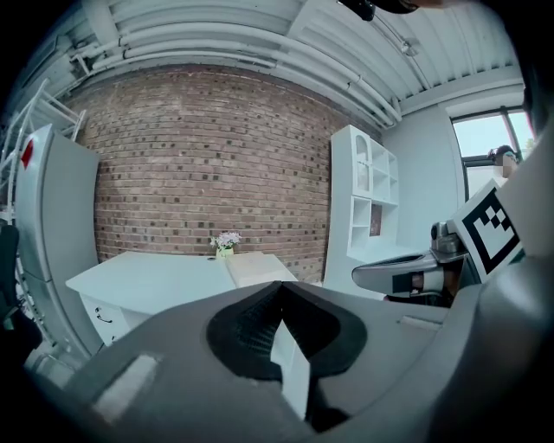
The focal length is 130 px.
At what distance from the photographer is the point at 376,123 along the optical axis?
1492mm

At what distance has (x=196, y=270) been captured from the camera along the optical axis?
644mm

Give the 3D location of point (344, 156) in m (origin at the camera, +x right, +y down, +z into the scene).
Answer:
(0.582, -0.562, 1.012)

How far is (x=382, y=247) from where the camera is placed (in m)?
1.168

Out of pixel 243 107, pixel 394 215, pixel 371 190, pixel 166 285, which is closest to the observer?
pixel 166 285

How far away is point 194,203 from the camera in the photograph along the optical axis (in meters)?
0.834

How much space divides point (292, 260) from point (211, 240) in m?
0.700

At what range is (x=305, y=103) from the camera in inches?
42.78

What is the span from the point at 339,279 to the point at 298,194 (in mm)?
842

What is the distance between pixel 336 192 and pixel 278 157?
60.1 centimetres

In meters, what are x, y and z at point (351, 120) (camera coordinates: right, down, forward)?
(0.971, -1.321, 1.354)

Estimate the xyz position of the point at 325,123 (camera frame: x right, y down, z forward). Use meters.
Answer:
(0.515, -1.059, 1.193)

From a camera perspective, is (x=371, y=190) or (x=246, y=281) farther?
(x=371, y=190)

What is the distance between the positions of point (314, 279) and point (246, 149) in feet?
4.493

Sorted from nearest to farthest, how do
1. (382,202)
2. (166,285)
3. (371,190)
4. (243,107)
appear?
(166,285), (243,107), (371,190), (382,202)

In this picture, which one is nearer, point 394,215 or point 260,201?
point 260,201

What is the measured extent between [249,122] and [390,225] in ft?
6.531

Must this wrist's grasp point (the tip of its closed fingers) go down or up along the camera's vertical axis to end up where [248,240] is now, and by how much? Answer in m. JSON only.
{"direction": "down", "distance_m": 0.112}

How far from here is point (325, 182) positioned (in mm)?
1221

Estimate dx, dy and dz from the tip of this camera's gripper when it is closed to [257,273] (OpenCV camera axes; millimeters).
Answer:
(-106, 197, 463)

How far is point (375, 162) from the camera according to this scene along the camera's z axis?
4.059 ft

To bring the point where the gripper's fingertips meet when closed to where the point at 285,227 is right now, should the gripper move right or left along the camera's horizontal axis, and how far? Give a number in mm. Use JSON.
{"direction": "right", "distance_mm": 47}

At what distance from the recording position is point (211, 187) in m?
0.869

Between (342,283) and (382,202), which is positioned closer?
(342,283)

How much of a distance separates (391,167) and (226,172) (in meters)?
1.869

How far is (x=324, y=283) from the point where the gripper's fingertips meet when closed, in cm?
135.6

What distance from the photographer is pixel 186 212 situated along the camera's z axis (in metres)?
0.818
